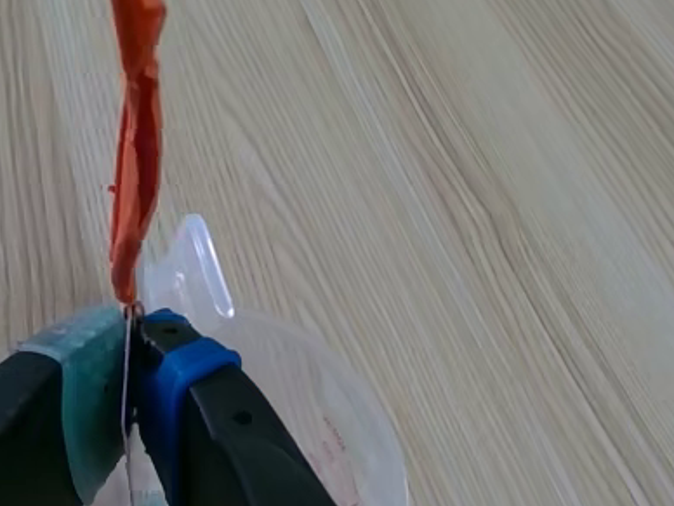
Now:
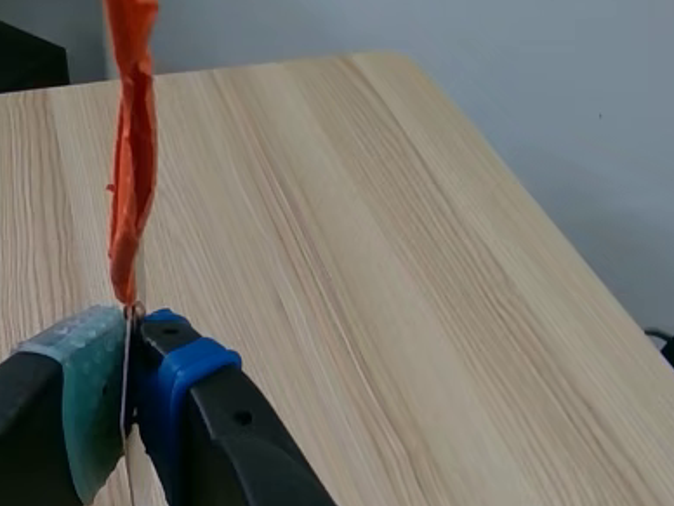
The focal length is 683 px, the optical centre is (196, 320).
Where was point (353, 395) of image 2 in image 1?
[412, 142]
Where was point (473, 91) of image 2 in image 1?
out of view
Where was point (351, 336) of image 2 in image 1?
[407, 69]
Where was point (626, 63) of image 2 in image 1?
out of view
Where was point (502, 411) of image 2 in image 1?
[612, 170]
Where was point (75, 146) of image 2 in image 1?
out of view
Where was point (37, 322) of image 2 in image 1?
out of view
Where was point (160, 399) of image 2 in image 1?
on the gripper
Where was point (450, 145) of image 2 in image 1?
out of view
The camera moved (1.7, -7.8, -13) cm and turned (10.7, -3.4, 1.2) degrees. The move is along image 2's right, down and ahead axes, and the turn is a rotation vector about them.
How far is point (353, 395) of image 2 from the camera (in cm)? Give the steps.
In image 1: (412, 142)
Lens distortion: small
Corrected for the turn = (412, 142) rotated by (-10.7, 3.4, -1.2) degrees = (448, 266)
Parallax in y = 266 - 395 = -129 px
Pixels from centre = 266 - 320 = -54 px
Depth = (focal length * move down - pixels from centre * move ahead) / parallax = (683 * (-7.8) - (-54) * (-13)) / (-129) = (-5327.4 - 702) / (-129) = -6029.4 / (-129) = 46.7 cm
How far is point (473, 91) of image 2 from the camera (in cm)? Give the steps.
In image 1: out of view, so can't triangulate
Depth by eye ~ 97.2 cm
